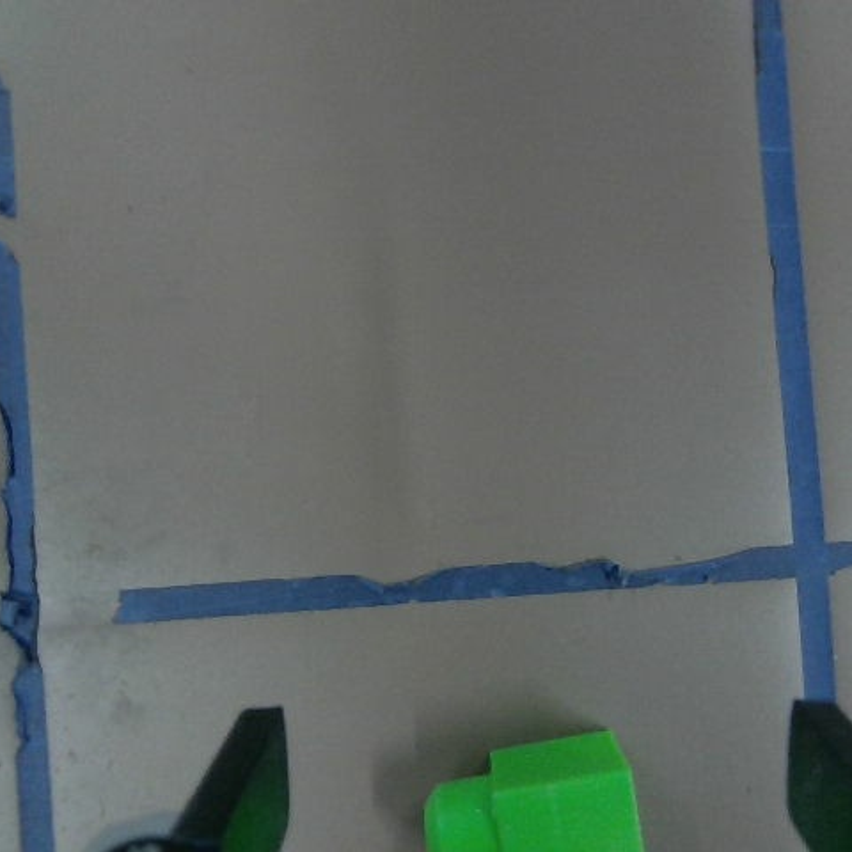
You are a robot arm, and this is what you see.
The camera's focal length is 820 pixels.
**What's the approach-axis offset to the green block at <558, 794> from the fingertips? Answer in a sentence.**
The approach-axis offset between the TCP and the green block at <558, 794> is 5.5cm.

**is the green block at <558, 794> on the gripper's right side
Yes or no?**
yes

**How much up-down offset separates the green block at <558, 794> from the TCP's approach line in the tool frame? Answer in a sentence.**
The gripper's vertical error to the green block at <558, 794>, expressed in its own frame, is 4.5cm down.

